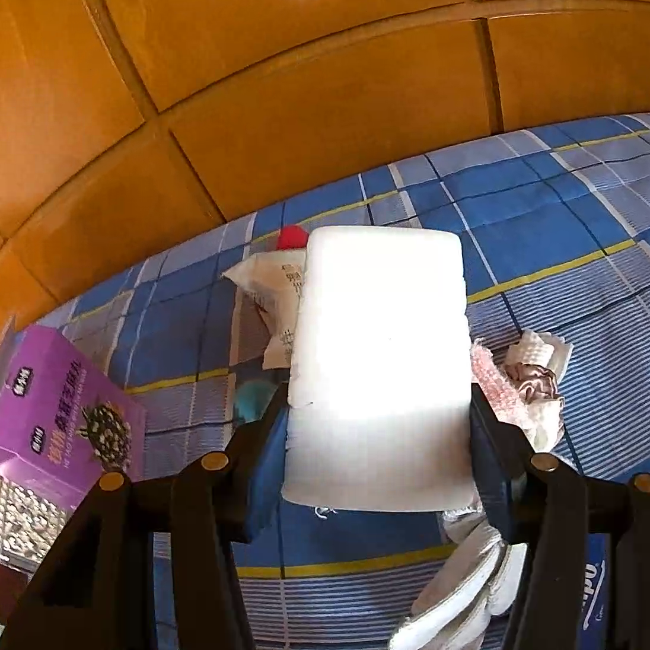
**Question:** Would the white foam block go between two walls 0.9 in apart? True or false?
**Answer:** False.

